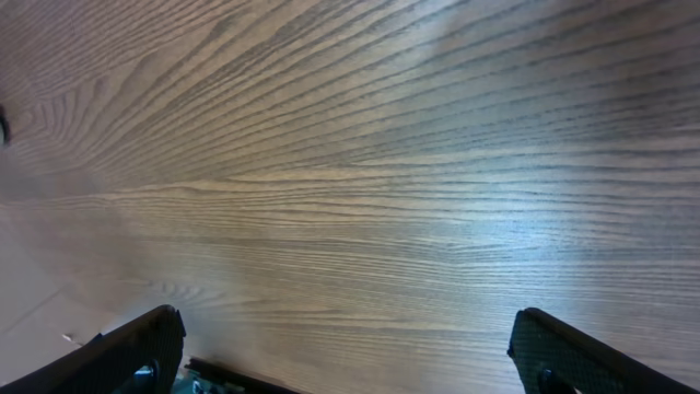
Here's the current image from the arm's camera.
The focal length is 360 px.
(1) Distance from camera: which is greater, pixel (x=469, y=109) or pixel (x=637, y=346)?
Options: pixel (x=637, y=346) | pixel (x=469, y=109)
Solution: pixel (x=637, y=346)
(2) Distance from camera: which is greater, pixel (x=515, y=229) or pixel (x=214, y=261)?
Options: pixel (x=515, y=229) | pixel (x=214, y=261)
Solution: pixel (x=214, y=261)
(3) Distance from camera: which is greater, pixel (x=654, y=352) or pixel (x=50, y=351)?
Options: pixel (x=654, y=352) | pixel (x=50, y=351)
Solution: pixel (x=50, y=351)
